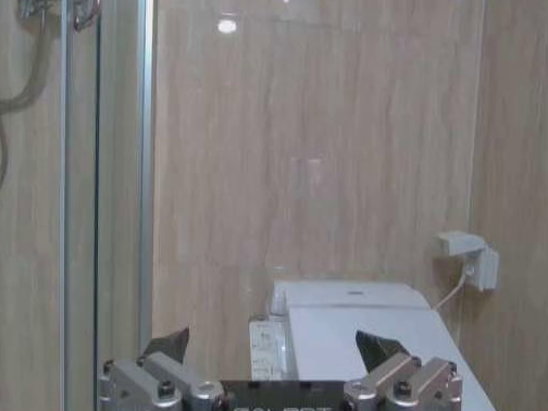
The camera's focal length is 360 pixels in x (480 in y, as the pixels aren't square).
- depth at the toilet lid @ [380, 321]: 82cm
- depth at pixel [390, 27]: 119cm
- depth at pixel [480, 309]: 113cm
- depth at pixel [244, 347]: 111cm
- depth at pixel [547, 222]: 91cm
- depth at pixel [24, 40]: 104cm
